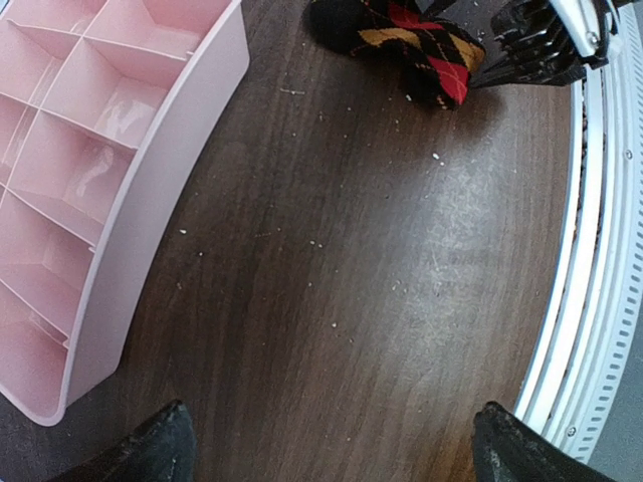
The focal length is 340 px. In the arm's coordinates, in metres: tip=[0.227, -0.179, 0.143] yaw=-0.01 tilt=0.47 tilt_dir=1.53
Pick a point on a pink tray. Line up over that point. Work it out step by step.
Pink tray: pixel (117, 87)
Where the gripper would land: (330, 337)
Offset right in the image ≈ -0.180 m
Offset up in the image ≈ 0.196 m
Image right, in the arm's axes = (cos(yaw), sin(yaw)) = (cos(-0.01), sin(-0.01)) = (1.000, -0.010)
Image up, in the arm's axes = (-sin(yaw), cos(yaw)) = (0.010, 1.000)
Move = offset right × image right + offset up × image up = -0.180 × (1.000, -0.010) + 0.196 × (0.010, 1.000) = (-0.178, 0.198) m
New position = tip + move = (0.227, -0.179) + (-0.178, 0.198) = (0.049, 0.019) m
Distance to move = √((-0.178)² + 0.198²) = 0.266 m
Lined up already (within 0.02 m)? 0.266 ≥ 0.02, so no
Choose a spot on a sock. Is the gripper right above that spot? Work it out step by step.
Sock: pixel (438, 55)
Where the gripper would land: (330, 337)
Offset right in the image ≈ 0.079 m
Offset up in the image ≈ 0.204 m
Image right, in the arm's axes = (cos(yaw), sin(yaw)) = (cos(-0.01), sin(-0.01)) = (1.000, -0.010)
Image up, in the arm's axes = (-sin(yaw), cos(yaw)) = (0.010, 1.000)
Move = offset right × image right + offset up × image up = 0.079 × (1.000, -0.010) + 0.204 × (0.010, 1.000) = (0.081, 0.203) m
New position = tip + move = (0.227, -0.179) + (0.081, 0.203) = (0.308, 0.024) m
Distance to move = √(0.081² + 0.203²) = 0.219 m
Lined up (within 0.02 m)? 0.219 ≥ 0.02, so no
